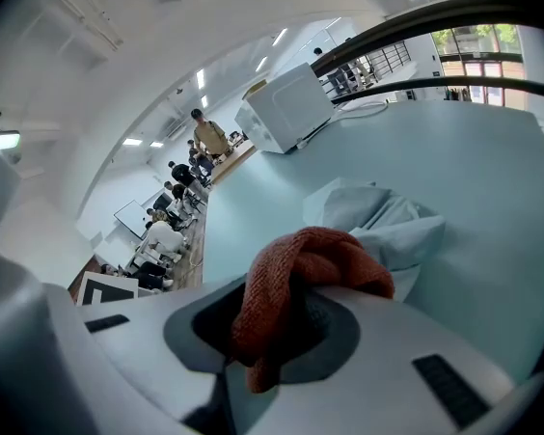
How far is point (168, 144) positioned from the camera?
4633 mm

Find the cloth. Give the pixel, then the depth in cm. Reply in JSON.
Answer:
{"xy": [301, 271], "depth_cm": 8.3}

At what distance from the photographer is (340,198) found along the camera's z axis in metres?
0.125

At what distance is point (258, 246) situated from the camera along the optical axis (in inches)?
11.69

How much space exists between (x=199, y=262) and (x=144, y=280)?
119.0 centimetres

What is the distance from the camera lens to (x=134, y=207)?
310.4 cm

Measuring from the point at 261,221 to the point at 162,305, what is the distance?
0.298 meters

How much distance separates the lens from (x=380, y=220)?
10.8cm

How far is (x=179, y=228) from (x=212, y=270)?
175.96 inches

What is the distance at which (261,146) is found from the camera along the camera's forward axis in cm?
70.8

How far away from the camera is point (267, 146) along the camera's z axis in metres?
0.616

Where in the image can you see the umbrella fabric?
(388, 229)

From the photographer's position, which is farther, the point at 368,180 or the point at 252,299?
the point at 368,180

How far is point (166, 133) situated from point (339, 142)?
6.646 meters

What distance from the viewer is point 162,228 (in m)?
2.486

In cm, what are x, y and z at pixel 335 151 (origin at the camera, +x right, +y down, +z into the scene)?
(17.2, -17.4, 35.4)

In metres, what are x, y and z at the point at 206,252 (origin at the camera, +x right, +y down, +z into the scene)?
(-0.193, 0.106, 0.410)

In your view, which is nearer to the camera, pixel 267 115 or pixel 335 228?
pixel 335 228

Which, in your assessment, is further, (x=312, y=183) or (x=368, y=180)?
(x=312, y=183)
